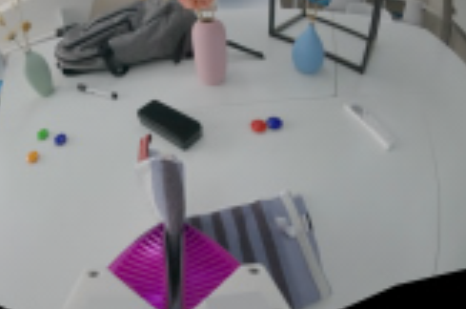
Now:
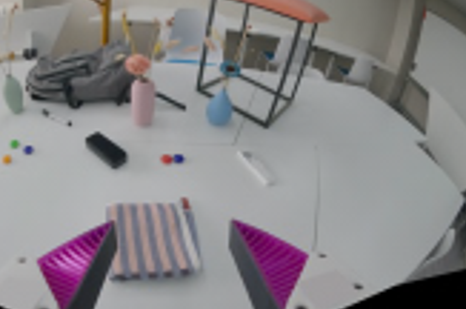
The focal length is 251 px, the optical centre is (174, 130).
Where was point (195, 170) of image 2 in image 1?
[298, 136]
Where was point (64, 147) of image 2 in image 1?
[110, 127]
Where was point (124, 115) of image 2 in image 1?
[186, 75]
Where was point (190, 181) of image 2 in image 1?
[294, 154]
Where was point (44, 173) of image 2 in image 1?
[84, 168]
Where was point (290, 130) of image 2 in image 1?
[385, 75]
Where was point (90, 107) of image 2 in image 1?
[138, 71]
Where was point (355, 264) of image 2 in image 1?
[465, 243]
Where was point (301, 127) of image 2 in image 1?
[394, 71]
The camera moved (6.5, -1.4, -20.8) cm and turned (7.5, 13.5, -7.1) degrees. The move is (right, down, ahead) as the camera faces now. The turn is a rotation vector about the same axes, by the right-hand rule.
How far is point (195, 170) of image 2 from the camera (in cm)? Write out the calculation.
Same point in image 1: (298, 136)
Lens distortion: too large to triangulate
Depth ≈ 67.2 cm
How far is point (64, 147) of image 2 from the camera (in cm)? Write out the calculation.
Same point in image 1: (110, 127)
Lens distortion: too large to triangulate
Depth ≈ 68.0 cm
